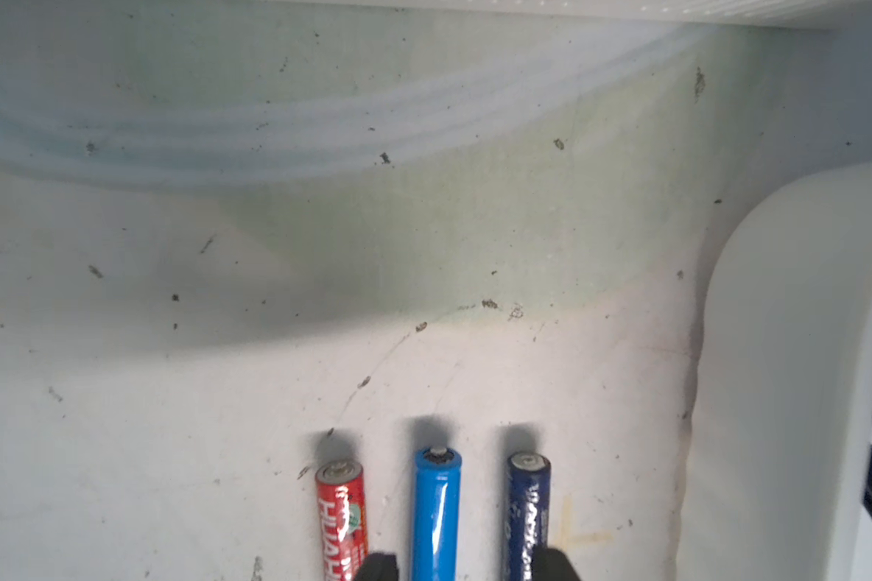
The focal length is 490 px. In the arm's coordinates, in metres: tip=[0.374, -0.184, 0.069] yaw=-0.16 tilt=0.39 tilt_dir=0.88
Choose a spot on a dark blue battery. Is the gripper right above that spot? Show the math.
Dark blue battery: pixel (528, 531)
Where the gripper would land: (428, 424)
Offset right in the image ≈ 0.028 m
Offset up in the image ≈ -0.029 m
Image right, in the arm's axes = (cos(yaw), sin(yaw)) = (cos(-0.16), sin(-0.16)) = (0.987, -0.159)
Image up, in the arm's axes = (-sin(yaw), cos(yaw)) = (0.159, 0.987)
Move = offset right · image right + offset up · image up = 0.028 · (0.987, -0.159) + (-0.029) · (0.159, 0.987) = (0.023, -0.033) m
New position = tip + move = (0.374, -0.184) + (0.023, -0.033) = (0.397, -0.217) m
Length of the move = √(0.023² + (-0.033)²) = 0.040 m
Lined up (within 0.02 m)? 0.040 ≥ 0.02, so no
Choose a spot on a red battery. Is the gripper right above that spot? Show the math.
Red battery: pixel (340, 531)
Where the gripper would land: (428, 424)
Offset right in the image ≈ -0.026 m
Offset up in the image ≈ -0.021 m
Image right, in the arm's axes = (cos(yaw), sin(yaw)) = (cos(-0.16), sin(-0.16)) = (0.987, -0.159)
Image up, in the arm's axes = (-sin(yaw), cos(yaw)) = (0.159, 0.987)
Move = offset right · image right + offset up · image up = -0.026 · (0.987, -0.159) + (-0.021) · (0.159, 0.987) = (-0.029, -0.017) m
New position = tip + move = (0.374, -0.184) + (-0.029, -0.017) = (0.345, -0.201) m
Length of the move = √((-0.029)² + (-0.017)²) = 0.034 m
Lined up (within 0.02 m)? 0.034 ≥ 0.02, so no
